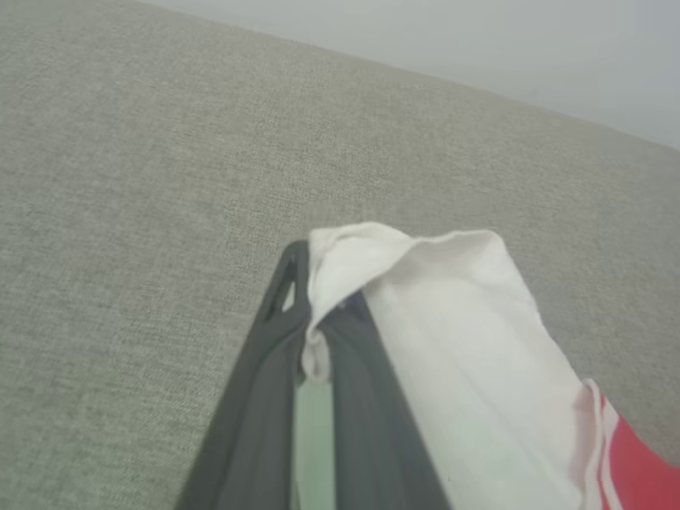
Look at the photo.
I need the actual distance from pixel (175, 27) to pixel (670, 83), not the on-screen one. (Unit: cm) Around 59.7 cm
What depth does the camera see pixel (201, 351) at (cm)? Around 15.8 cm
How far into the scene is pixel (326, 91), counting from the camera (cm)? Around 29.8 cm
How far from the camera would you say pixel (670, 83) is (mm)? Around 534 mm
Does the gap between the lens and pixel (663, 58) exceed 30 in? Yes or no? No
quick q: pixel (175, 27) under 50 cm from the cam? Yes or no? Yes
